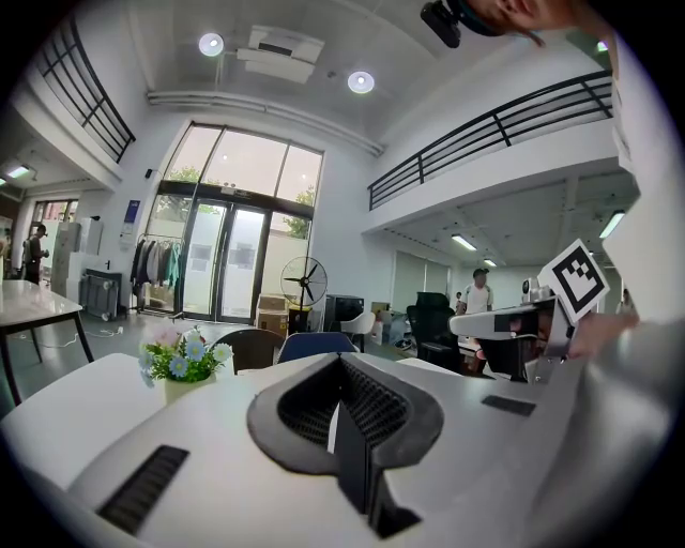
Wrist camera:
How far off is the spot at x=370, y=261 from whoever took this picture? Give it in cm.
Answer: 393.7
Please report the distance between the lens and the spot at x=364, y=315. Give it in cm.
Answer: 173.2
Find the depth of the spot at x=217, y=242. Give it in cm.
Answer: 269.5
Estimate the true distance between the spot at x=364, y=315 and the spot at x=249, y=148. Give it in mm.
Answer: 4265
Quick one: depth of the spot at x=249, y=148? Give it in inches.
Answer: 114.6
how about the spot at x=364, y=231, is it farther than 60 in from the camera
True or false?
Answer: true
